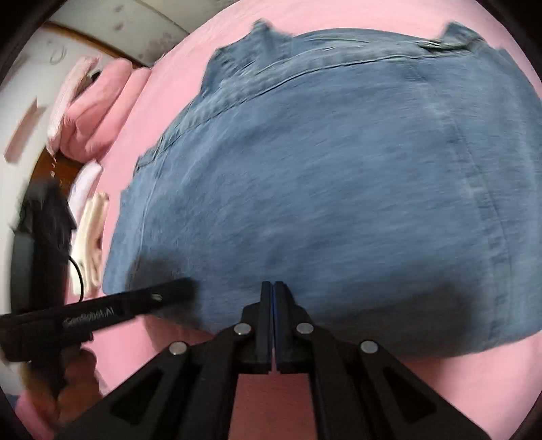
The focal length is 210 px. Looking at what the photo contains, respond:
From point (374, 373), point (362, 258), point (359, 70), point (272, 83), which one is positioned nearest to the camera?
point (374, 373)

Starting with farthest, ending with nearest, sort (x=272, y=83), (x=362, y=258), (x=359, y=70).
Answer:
(x=272, y=83) > (x=359, y=70) > (x=362, y=258)

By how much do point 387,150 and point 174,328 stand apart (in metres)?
0.225

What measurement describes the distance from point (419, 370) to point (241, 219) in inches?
5.81

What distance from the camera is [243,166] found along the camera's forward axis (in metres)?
0.156

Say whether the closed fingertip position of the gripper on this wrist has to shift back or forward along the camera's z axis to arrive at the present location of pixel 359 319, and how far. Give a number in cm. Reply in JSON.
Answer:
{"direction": "back", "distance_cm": 3.8}

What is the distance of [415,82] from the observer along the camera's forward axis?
0.095m

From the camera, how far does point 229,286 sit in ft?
0.463

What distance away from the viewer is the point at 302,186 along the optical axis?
12.4cm

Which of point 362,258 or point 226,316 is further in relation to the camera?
point 226,316

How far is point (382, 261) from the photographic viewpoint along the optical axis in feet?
0.299

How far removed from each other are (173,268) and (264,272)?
0.107m

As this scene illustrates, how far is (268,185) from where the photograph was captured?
13.7 centimetres

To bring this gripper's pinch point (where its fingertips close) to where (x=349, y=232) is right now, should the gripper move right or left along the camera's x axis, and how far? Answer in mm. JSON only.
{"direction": "right", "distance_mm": 39}

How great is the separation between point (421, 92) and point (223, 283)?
0.201 meters

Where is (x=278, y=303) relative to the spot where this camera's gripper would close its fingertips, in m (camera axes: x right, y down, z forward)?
(0.002, -0.003, -0.032)

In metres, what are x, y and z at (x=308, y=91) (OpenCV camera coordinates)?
(0.028, -0.114, 0.137)

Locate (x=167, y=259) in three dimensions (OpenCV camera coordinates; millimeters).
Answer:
(-106, 26, 192)

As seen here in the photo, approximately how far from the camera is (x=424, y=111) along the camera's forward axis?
8.9 cm

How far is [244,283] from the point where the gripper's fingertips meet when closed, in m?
0.021

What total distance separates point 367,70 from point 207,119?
179 mm

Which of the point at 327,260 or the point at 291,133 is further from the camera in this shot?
the point at 291,133

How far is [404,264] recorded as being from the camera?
0.279ft

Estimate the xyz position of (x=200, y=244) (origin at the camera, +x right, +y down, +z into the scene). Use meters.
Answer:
(-0.059, 0.009, 0.166)

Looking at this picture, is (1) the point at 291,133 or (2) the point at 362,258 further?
(1) the point at 291,133

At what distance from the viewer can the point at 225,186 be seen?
0.161 meters

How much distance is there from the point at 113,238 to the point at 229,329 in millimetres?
378
